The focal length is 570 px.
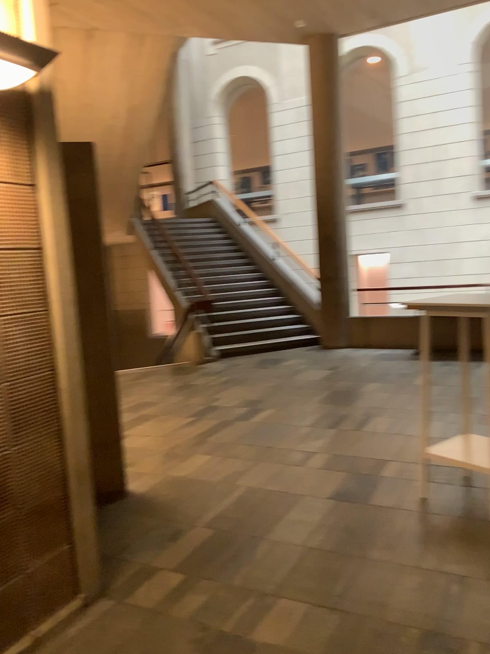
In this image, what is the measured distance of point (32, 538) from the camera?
2297 millimetres

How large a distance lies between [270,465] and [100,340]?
1.50m

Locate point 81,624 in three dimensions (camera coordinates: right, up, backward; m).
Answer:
(-0.68, -1.24, -2.41)

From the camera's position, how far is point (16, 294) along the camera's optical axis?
2.24 m

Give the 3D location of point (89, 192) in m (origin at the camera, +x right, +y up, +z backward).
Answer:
(-0.96, 0.83, -3.54)

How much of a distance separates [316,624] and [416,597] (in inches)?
18.3

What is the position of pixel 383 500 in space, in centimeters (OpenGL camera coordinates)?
(82, -102, -341)

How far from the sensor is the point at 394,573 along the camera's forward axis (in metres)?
2.64

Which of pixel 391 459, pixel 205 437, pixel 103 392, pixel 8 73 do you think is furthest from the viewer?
pixel 205 437

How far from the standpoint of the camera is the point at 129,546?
3036 mm

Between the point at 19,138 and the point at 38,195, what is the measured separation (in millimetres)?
225

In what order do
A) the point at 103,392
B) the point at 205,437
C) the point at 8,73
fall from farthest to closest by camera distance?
the point at 205,437 > the point at 103,392 > the point at 8,73

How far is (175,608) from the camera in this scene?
248 cm

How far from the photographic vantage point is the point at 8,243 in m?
2.20

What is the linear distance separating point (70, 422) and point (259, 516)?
1376mm

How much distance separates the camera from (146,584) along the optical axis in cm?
267

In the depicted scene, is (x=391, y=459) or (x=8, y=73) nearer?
(x=8, y=73)

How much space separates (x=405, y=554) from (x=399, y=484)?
865 mm

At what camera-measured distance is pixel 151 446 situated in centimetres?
470

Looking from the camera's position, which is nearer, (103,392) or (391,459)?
(103,392)

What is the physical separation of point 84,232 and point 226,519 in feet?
6.18

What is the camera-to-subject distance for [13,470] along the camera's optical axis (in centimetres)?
222
